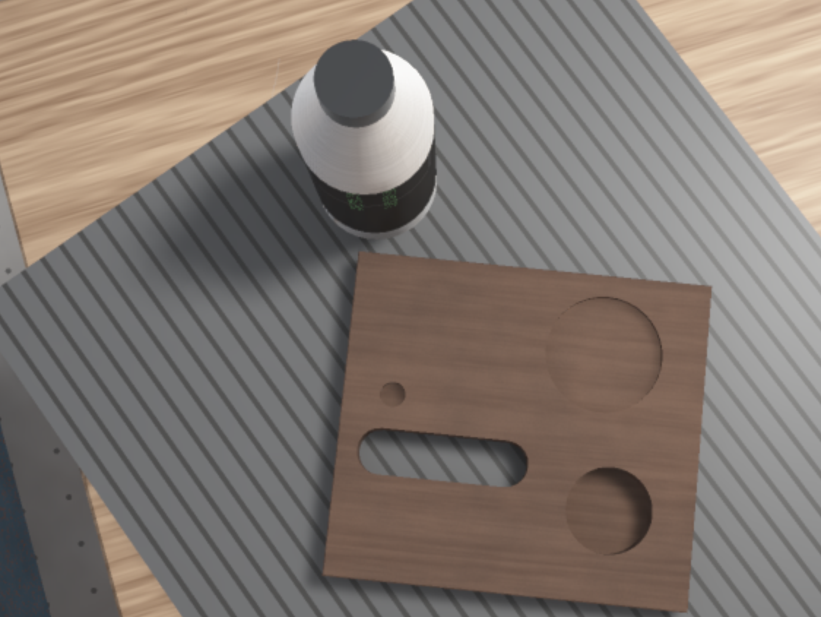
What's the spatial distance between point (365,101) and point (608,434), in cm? About 20.7 centimetres
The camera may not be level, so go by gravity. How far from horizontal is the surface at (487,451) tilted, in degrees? About 0°
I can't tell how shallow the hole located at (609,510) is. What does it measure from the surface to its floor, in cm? About 1.5 centimetres
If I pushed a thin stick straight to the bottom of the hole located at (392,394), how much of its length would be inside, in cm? About 0.4 centimetres
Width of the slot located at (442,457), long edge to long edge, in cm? About 2.1 centimetres
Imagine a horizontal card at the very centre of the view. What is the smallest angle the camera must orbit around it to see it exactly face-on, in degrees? About 9°
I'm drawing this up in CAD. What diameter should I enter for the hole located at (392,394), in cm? About 1.2 centimetres
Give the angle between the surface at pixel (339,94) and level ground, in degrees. About 0°
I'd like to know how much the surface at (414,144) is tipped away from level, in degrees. About 63°
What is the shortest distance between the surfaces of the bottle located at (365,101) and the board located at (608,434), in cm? About 1.0 centimetres
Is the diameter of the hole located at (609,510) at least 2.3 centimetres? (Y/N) Y
